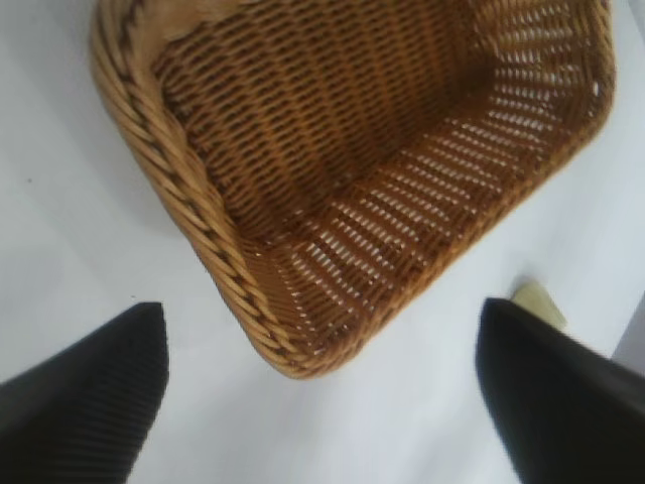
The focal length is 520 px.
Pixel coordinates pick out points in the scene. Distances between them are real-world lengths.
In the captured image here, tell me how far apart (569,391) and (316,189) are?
0.243m

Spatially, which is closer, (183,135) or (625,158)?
(183,135)

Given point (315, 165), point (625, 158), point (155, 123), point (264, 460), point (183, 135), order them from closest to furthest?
point (155, 123), point (183, 135), point (315, 165), point (264, 460), point (625, 158)

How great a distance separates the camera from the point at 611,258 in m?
0.597

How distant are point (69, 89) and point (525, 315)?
0.739ft

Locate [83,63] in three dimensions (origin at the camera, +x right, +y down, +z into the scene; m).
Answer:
(-0.114, -0.077, 0.245)

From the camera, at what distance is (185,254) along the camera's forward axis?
0.973ft

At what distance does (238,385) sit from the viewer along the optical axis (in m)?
0.349

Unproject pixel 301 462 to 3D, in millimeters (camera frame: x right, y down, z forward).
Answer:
(-21, 184, 413)

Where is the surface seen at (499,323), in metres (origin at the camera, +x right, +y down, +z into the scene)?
(0.036, 0.020, 0.111)

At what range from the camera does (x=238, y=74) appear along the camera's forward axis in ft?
0.885

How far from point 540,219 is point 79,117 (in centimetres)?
39.9

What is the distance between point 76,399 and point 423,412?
1.487 feet

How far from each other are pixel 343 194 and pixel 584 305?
15.97 inches

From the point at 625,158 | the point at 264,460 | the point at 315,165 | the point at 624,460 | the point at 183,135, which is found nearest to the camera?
the point at 624,460

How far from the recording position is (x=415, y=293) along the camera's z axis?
277 mm

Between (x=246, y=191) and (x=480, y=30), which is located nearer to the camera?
(x=246, y=191)

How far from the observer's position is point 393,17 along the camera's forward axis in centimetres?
31.0

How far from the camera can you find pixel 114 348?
0.096 meters

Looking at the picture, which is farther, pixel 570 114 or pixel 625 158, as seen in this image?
pixel 625 158

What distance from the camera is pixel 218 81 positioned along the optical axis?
0.866ft

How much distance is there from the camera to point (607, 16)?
311 mm

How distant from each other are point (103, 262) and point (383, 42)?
201 millimetres
